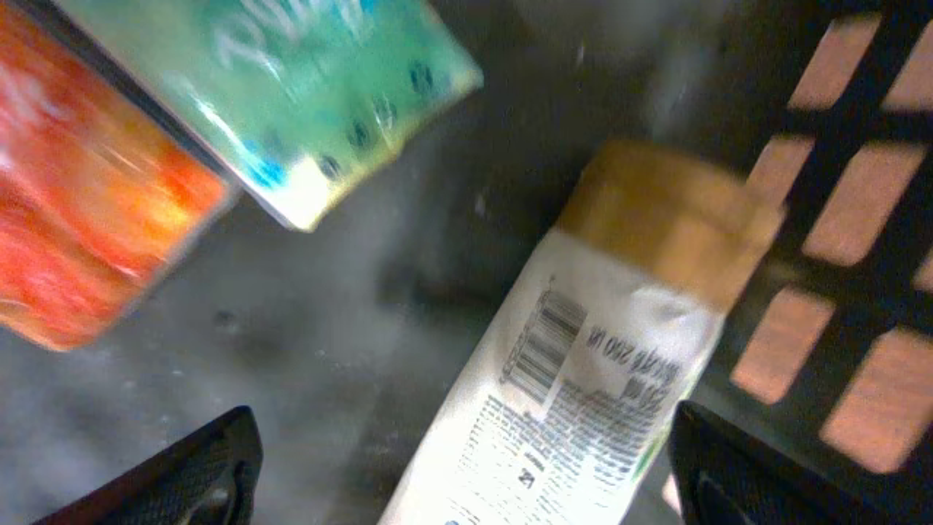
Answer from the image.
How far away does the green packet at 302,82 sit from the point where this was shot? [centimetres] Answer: 8.5 centimetres
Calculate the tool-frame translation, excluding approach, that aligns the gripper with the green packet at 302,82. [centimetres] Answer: 2.9 centimetres to the left / 6.4 centimetres up
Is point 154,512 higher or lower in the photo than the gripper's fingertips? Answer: lower
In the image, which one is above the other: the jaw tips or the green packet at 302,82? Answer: the green packet at 302,82
